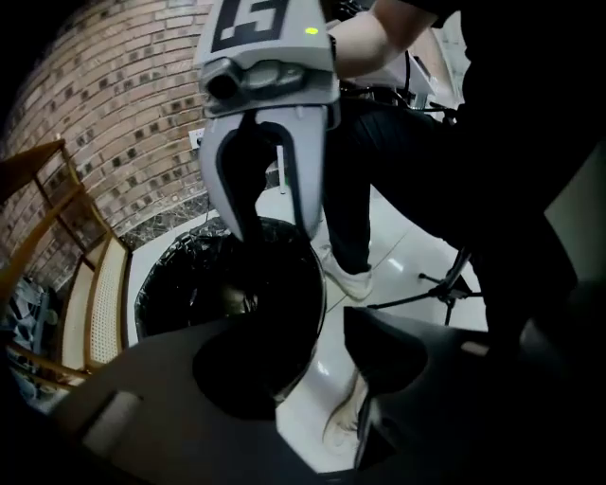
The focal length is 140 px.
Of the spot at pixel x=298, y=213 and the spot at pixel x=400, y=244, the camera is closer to the spot at pixel x=298, y=213.
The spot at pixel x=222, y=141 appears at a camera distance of 3.3 inches.
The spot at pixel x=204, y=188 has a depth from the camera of 25.9 inches.
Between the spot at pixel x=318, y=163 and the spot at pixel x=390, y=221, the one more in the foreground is the spot at pixel x=318, y=163.
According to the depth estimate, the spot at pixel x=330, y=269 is 17.5 inches from the camera.
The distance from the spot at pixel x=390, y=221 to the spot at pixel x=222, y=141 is 30.6 inches.
